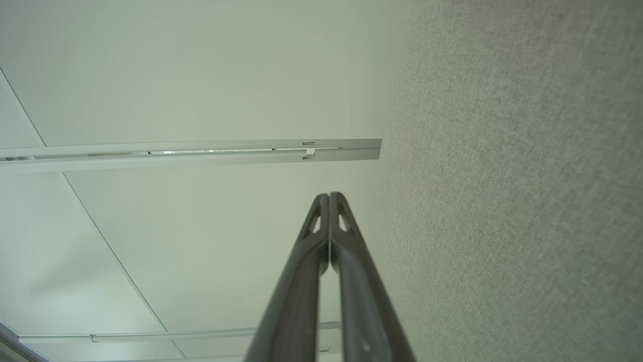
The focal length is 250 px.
pixel column 359, row 75 distance from viewpoint: 25.4 inches
viewer distance to pixel column 350, row 173: 32.1 inches
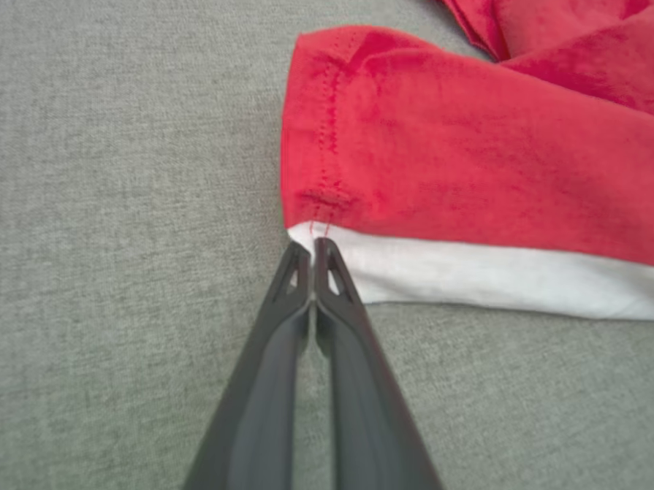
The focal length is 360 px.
pixel column 507, row 74 distance from viewpoint: 4.5 inches
viewer distance to pixel column 257, row 211: 4.7 inches
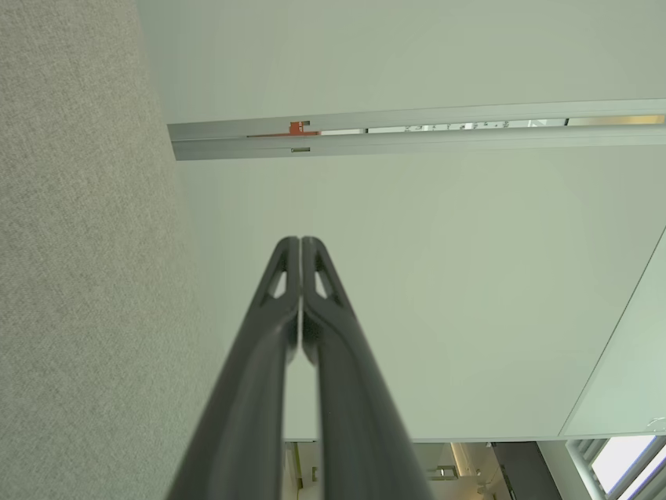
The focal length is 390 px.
pixel column 4, row 439 distance from viewpoint: 6.3 inches
viewer distance to pixel column 45, row 235: 7.2 inches
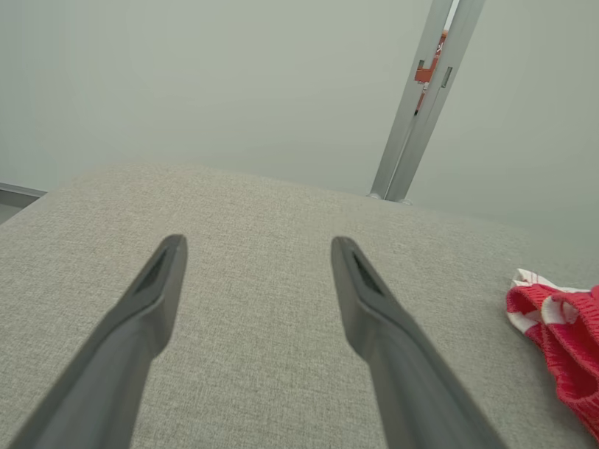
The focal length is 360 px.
pixel column 405, row 151 distance from viewpoint: 29.2 inches
viewer distance to pixel column 144, row 227: 12.4 inches
